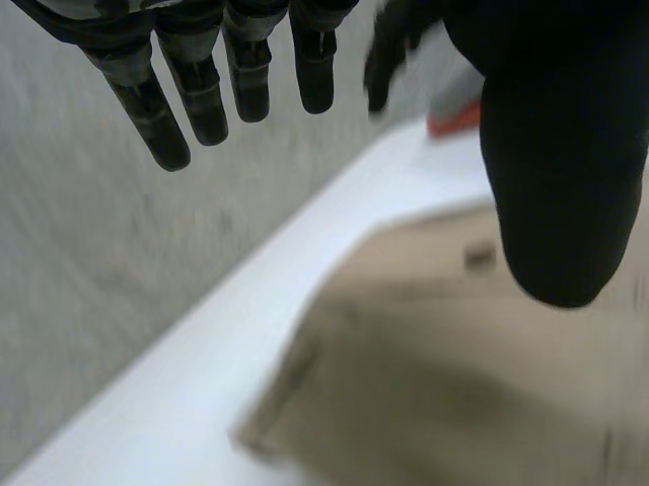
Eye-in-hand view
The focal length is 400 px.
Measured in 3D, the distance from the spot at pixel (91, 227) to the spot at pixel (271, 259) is 246 mm.
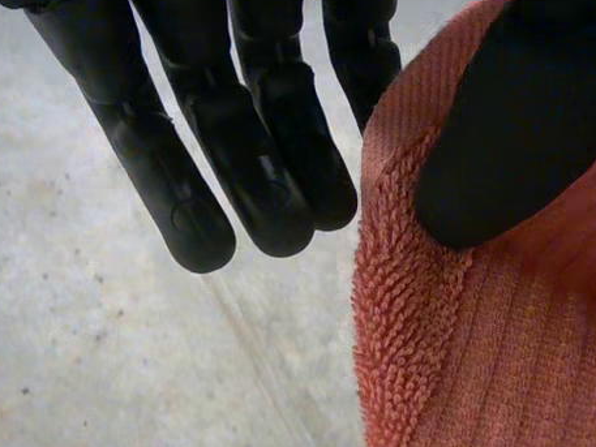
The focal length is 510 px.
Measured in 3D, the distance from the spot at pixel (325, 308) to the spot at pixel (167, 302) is 227 mm.
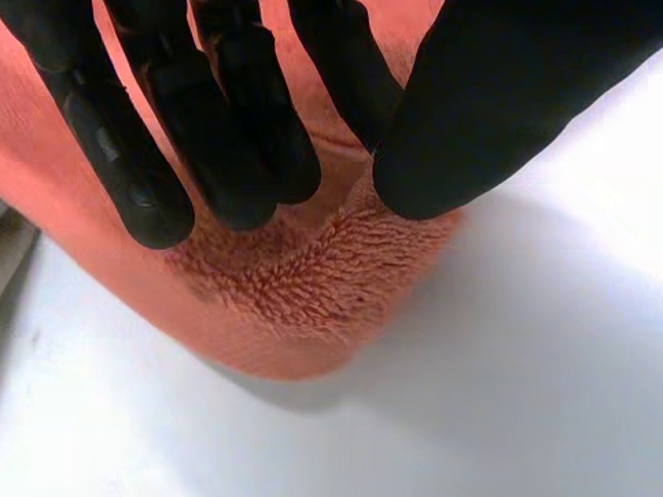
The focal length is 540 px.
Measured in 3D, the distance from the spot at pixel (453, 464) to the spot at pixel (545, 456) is 31 mm.
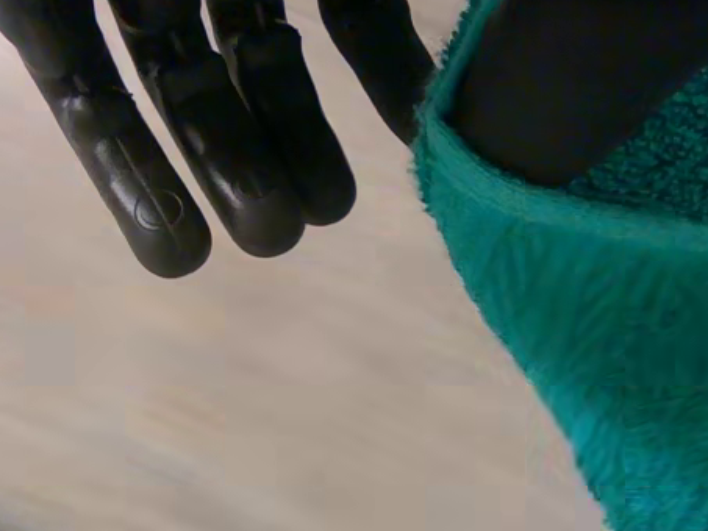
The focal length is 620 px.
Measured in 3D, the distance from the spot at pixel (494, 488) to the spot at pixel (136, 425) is 329 mm.
